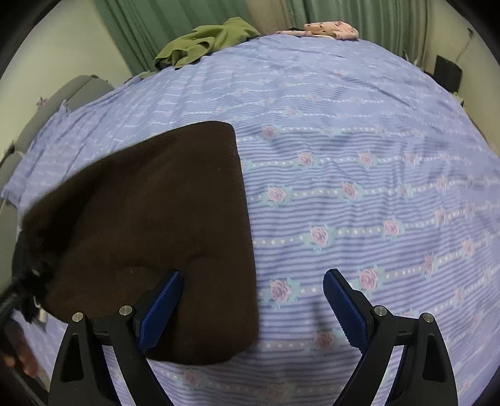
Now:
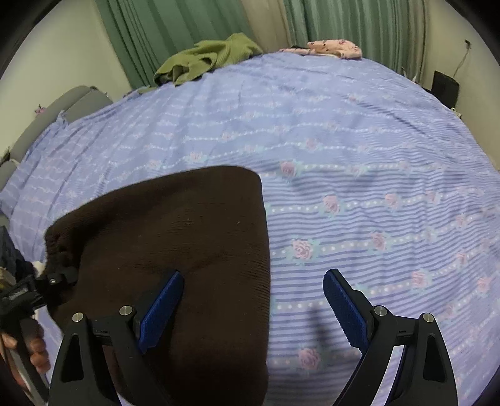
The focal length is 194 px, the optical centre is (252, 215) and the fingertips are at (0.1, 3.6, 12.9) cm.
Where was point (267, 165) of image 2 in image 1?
[251, 130]
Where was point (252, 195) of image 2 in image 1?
[230, 146]
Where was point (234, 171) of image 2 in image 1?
[211, 125]
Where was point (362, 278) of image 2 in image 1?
[331, 220]
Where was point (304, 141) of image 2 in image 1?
[286, 109]
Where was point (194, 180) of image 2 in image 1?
[174, 138]
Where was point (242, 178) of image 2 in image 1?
[218, 131]
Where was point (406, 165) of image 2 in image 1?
[383, 129]
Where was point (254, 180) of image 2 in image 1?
[228, 131]
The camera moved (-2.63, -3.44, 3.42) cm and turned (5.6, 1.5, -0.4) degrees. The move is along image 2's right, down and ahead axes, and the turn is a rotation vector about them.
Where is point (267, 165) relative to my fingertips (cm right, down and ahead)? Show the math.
In image 1: (251, 130)
Lens distortion: small
Corrected for the turn = (251, 130) rotated by (-5.6, -1.5, 0.4) degrees = (247, 152)
Shift in x = 247 - 267 = -20 px
Pixels from centre = 247 - 252 = -5 px
Depth = (focal length · move right - pixels from centre · move ahead) / shift = (194 · (-2.63) - (-5) · 3.42) / (-20) = (-510.22 - (-17.1)) / (-20) = -493.12 / (-20) = 24.7 cm
Right of the camera ≈ 2.0 cm
Down from the camera ≈ -6.5 cm
From the fingertips = (right, down, depth) - fingertips = (2.0, -6.5, 24.7) - (0.1, 3.6, 12.9) = (1.9, -10.1, 11.8) cm
Would the fingertips close on that exact spot? no
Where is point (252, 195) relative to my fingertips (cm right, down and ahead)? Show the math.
In image 1: (230, 146)
Lens distortion: too large to triangulate
Depth by eye ≈ 15.3 cm
Right of the camera = (x - centre x) · depth / focal length = (252 - 252) · 15.3 / 194 = 0.0 cm
Down from the camera = (y - centre y) · depth / focal length = (195 - 215) · 15.3 / 194 = -1.6 cm
From the fingertips = (right, down, depth) - fingertips = (0.0, -1.6, 15.3) - (0.1, 3.6, 12.9) = (-0.1, -5.2, 2.4) cm
Would the fingertips close on that exact spot? no
